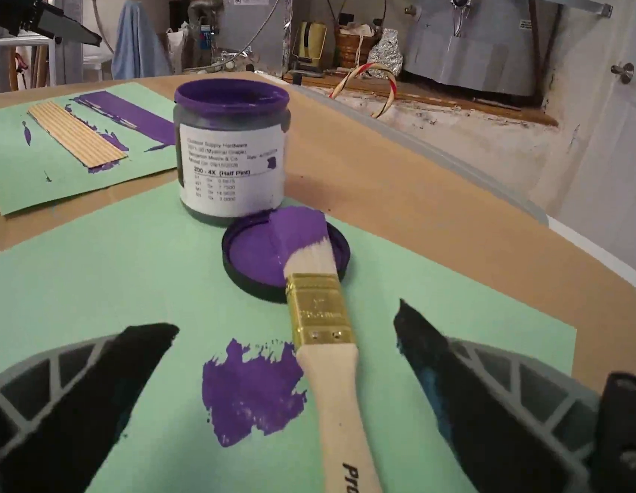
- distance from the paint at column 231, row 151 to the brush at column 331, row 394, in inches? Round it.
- 5 in
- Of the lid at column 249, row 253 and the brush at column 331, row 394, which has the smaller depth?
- the brush
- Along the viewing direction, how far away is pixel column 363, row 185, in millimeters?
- 300 mm
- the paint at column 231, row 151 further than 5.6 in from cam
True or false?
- true
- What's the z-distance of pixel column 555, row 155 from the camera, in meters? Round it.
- 1.41 m
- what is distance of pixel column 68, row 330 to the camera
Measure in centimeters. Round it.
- 15 cm
